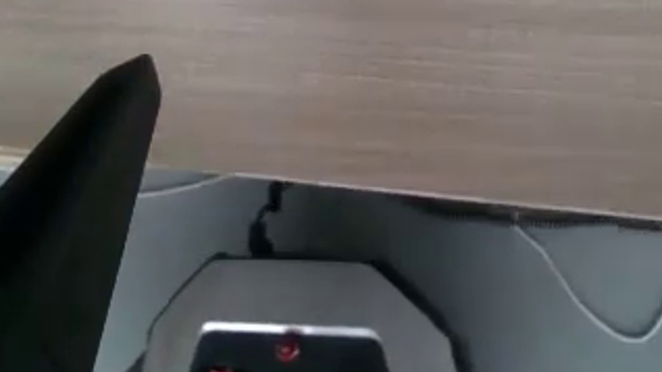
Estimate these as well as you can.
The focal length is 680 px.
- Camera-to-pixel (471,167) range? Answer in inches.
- about 15.9 inches
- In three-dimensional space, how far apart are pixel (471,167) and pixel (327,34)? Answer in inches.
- about 4.9 inches
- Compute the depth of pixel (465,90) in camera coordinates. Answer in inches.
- about 16.0 inches
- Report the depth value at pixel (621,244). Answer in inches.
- about 42.0 inches
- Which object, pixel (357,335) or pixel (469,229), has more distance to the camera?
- pixel (469,229)
